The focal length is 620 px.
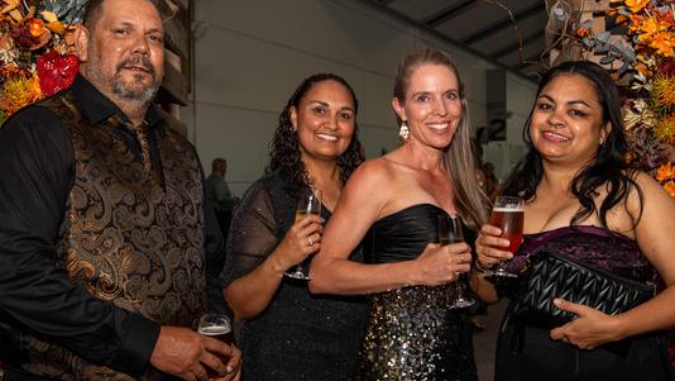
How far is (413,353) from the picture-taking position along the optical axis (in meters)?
2.02

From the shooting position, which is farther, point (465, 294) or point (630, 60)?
point (630, 60)

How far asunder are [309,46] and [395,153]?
8.96 metres

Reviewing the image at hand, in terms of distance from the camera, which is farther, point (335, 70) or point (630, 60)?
point (335, 70)

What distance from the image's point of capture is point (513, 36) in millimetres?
16269

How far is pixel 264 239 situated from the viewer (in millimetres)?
2263

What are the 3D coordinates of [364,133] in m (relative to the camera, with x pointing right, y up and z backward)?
(0.56, 1.17, -12.70)

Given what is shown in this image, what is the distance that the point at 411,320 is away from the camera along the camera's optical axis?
80.5 inches

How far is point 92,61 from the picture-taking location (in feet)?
6.11

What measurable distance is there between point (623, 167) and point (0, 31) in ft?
6.94

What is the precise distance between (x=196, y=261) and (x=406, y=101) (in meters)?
0.92

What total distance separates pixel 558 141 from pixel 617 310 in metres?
0.60

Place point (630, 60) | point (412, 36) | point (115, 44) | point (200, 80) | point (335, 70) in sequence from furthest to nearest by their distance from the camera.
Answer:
point (412, 36) → point (335, 70) → point (200, 80) → point (630, 60) → point (115, 44)

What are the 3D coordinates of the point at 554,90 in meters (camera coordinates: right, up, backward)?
(0.77, 0.36, -2.19)

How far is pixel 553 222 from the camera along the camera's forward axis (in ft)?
7.07

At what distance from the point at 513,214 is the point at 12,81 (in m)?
1.63

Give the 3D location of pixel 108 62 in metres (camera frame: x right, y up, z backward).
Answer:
(-0.68, 0.38, -1.84)

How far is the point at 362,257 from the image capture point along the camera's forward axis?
7.40ft

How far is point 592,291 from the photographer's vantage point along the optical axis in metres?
1.97

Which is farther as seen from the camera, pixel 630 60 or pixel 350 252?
pixel 630 60

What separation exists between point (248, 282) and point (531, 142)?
1.17 m

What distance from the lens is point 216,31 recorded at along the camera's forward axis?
28.8ft

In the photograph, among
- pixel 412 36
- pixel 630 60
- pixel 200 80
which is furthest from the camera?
pixel 412 36
